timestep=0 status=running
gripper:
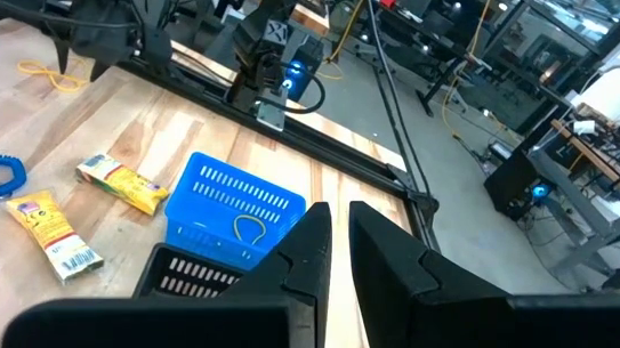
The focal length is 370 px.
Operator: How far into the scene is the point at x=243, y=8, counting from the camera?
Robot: 153.0cm
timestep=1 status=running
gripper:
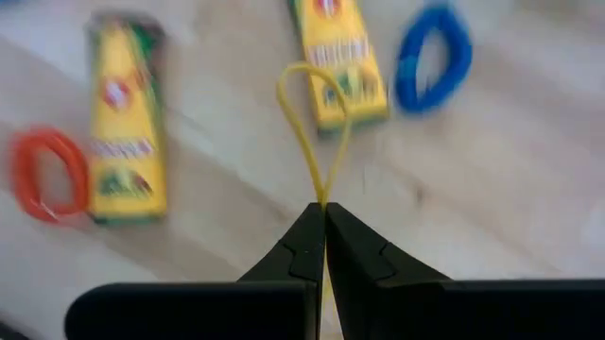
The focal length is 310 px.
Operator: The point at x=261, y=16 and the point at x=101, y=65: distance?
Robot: 8.9cm
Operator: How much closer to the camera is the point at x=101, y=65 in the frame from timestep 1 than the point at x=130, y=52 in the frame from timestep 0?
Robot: 29.1cm
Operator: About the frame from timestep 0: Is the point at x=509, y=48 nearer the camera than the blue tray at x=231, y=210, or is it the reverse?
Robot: the blue tray at x=231, y=210
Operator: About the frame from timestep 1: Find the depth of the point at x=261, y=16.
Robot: 17.3cm
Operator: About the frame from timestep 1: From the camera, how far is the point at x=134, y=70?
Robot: 15.7cm
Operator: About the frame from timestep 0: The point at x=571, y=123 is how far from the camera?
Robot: 329.2cm
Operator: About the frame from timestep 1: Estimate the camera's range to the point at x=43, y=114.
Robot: 17.8cm
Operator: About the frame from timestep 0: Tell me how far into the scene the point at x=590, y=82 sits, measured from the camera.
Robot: 341.1cm
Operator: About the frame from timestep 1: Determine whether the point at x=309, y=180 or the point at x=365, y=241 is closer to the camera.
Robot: the point at x=365, y=241
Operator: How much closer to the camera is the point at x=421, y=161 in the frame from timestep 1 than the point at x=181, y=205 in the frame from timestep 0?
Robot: 26.8cm
